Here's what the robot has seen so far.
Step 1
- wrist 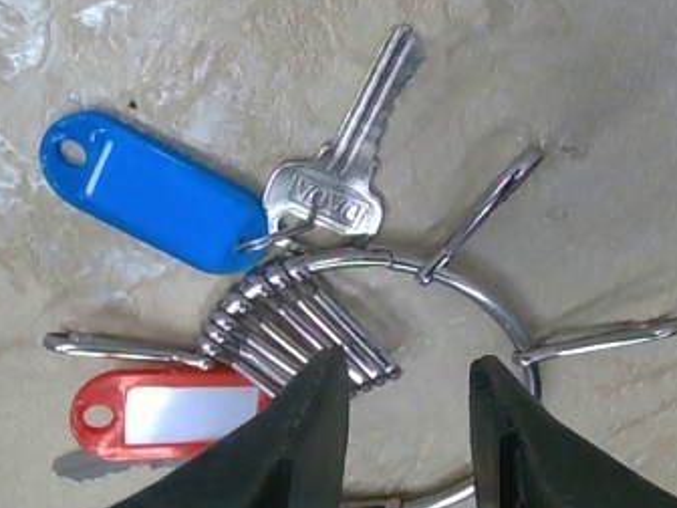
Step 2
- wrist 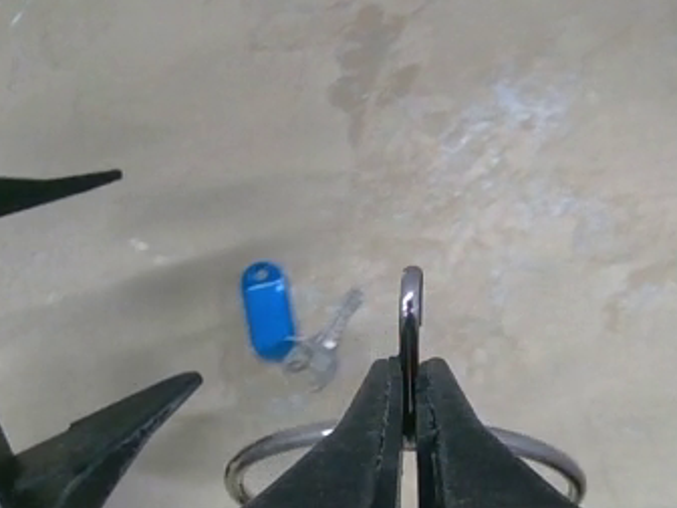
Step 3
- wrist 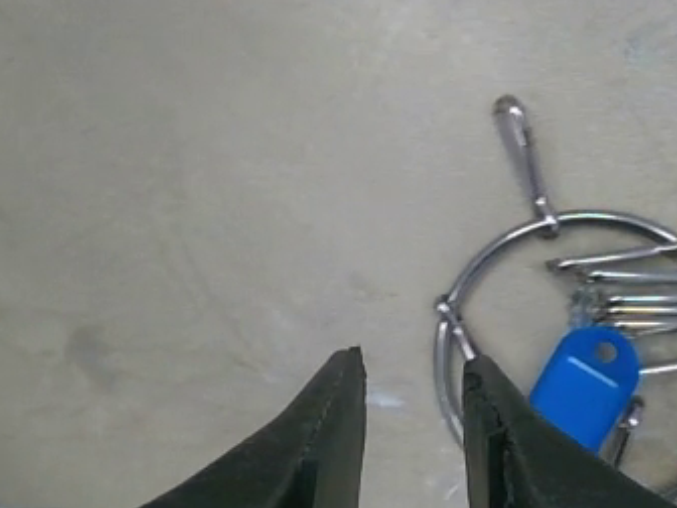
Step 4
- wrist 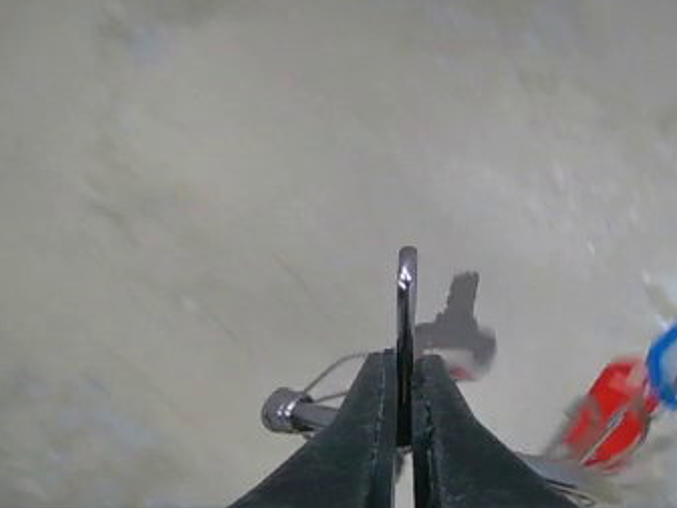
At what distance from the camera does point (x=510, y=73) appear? ~0.411 m.
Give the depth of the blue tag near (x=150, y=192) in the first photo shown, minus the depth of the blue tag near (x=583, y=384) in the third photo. -0.029 m.
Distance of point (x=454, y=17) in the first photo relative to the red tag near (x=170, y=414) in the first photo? ~0.107 m.
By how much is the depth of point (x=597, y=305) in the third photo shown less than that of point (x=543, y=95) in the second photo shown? 0.192 m.
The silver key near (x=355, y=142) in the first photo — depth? ~0.163 m.
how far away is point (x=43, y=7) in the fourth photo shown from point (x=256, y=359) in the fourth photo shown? ~0.297 m.
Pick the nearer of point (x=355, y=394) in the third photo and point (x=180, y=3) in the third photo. Point (x=355, y=394) in the third photo.
